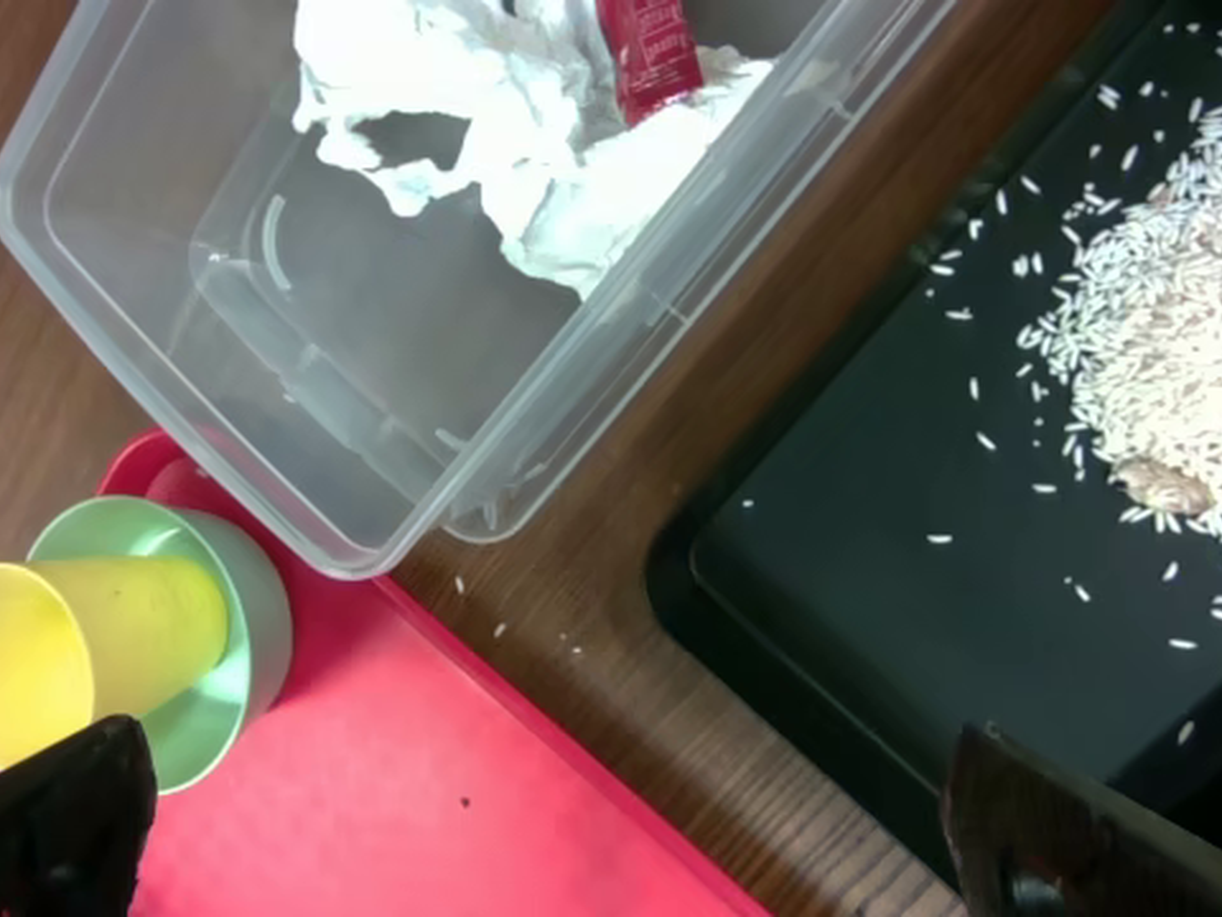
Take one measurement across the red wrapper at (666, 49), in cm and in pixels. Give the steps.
Physical size ≈ 2.5 cm
Endpoints: (617, 62), (694, 43)
Size in the image = √((694 − 617)² + (62 − 43)²) = 79 px
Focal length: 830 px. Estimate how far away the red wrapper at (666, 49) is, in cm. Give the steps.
Distance from the camera = focal length × physical size ÷ size in the image = 830 × 2.5 ÷ 79 = 26.3 cm
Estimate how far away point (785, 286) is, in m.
0.284
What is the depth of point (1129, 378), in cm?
25.1
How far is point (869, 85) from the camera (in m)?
0.269
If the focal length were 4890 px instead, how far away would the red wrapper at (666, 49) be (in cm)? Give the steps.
Distance from the camera = focal length × physical size ÷ size in the image = 4890 × 2.5 ÷ 79 = 154.7 cm
